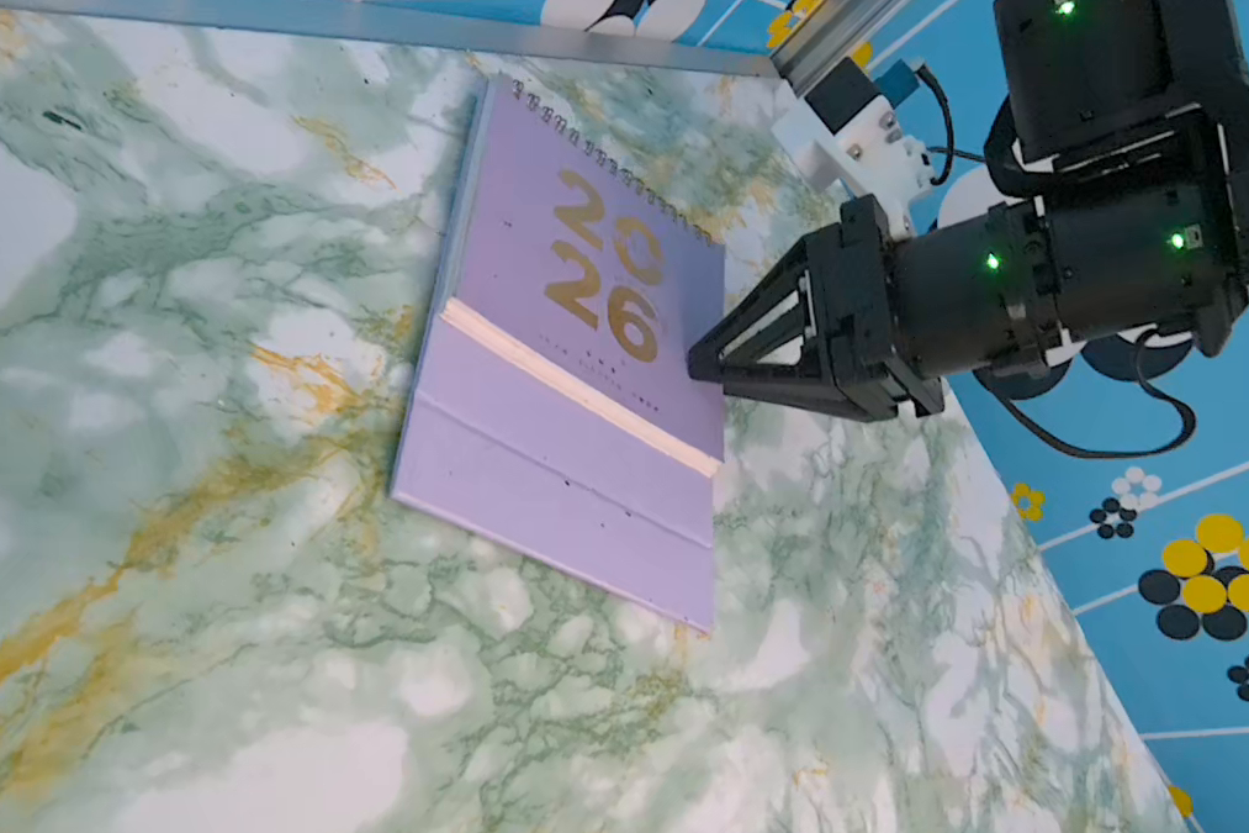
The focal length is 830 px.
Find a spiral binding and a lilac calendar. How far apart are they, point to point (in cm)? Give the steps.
Spiral binding: pixel (540, 105), depth ≈ 42.0 cm
Lilac calendar: pixel (565, 435), depth ≈ 34.8 cm
Gap in the image plane ≈ 16.3 cm
Depth gap = 42.0 − 34.8 = 7.2 cm
Distance = √(gap in the image plane² + depth gap²) = √(16.3² + 7.2²) = 17.8 cm
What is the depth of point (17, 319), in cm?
23.1
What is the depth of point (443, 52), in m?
0.392
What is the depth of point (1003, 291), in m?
0.319
